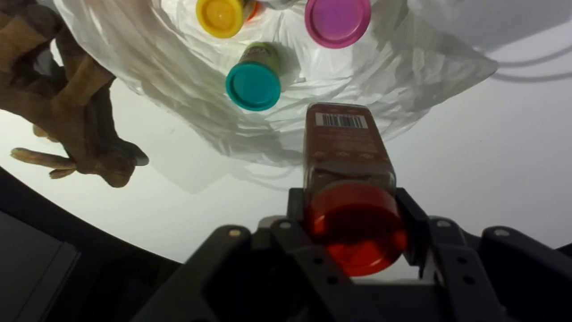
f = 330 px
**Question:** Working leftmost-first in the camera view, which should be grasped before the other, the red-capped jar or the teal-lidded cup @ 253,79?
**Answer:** the teal-lidded cup

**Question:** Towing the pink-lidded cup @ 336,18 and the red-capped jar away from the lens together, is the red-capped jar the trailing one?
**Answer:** yes

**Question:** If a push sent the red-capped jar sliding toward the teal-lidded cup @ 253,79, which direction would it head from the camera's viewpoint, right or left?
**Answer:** left

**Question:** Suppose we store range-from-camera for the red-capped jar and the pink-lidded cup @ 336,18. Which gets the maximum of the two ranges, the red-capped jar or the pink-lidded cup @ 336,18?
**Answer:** the pink-lidded cup

